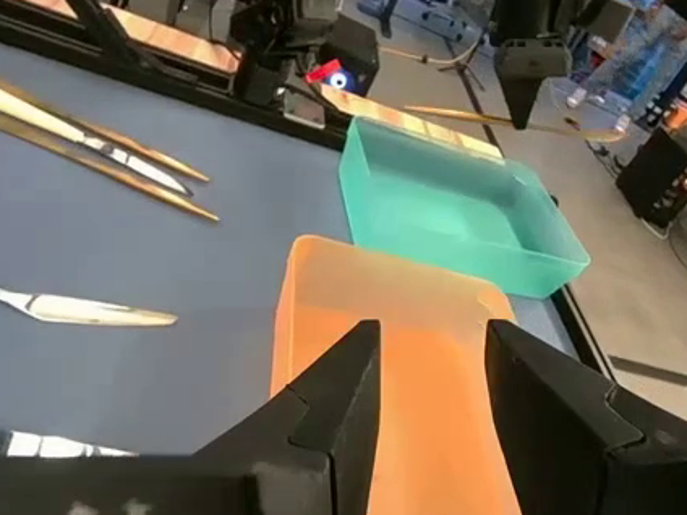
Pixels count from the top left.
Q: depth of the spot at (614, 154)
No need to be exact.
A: 4.00 m.
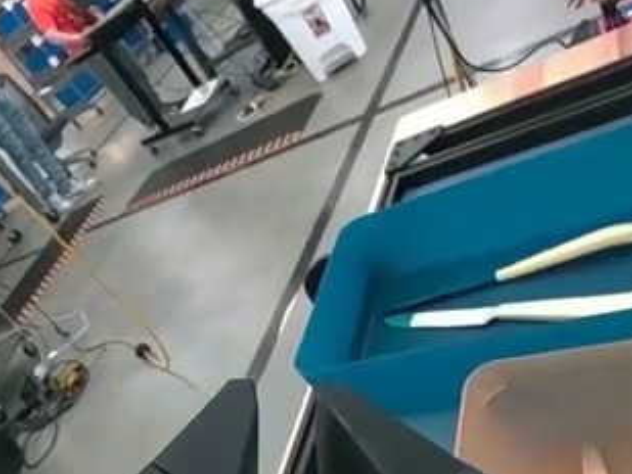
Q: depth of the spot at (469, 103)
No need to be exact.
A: 0.79 m.
